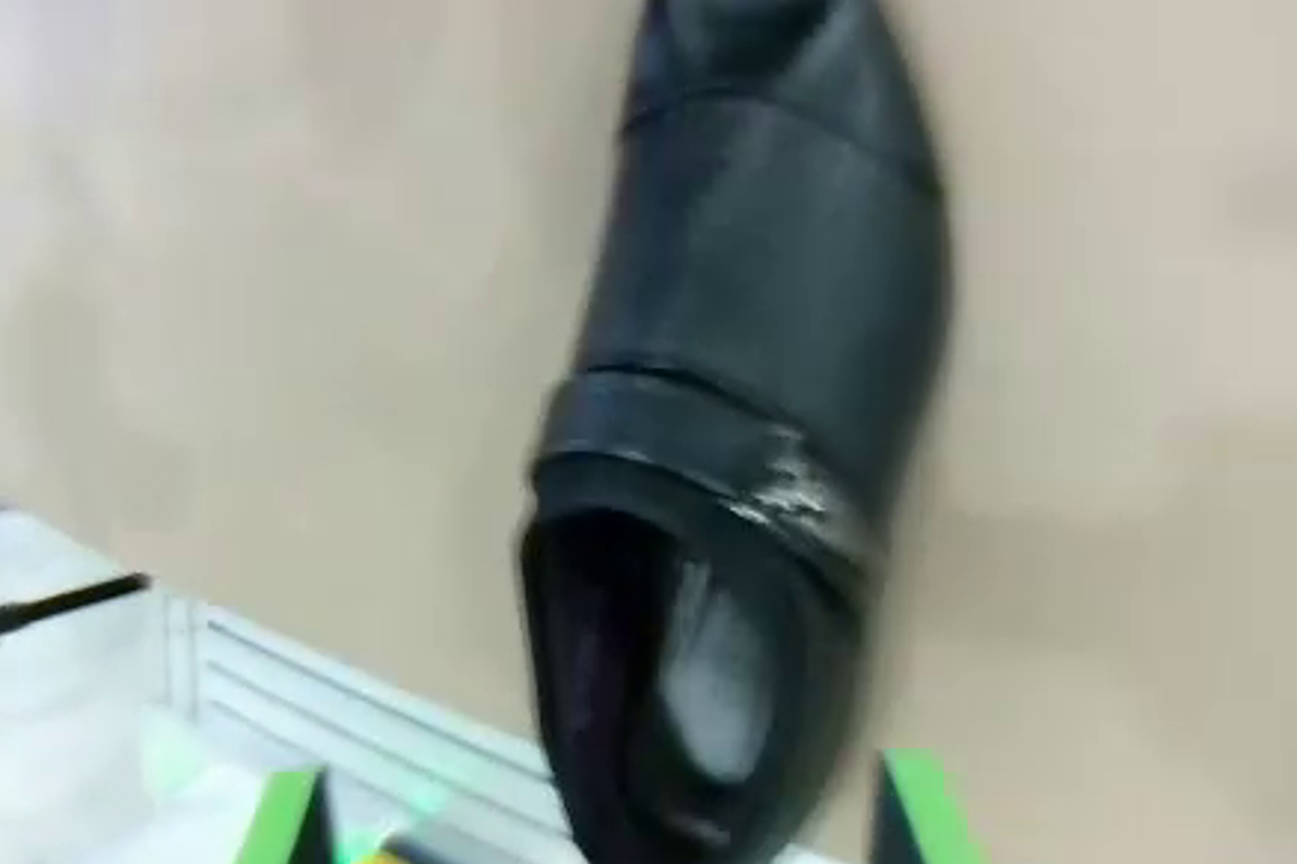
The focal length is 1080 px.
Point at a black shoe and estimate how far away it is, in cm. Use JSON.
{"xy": [737, 411], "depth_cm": 24.4}
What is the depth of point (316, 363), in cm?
40.8
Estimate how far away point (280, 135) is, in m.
0.395
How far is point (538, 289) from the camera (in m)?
0.349
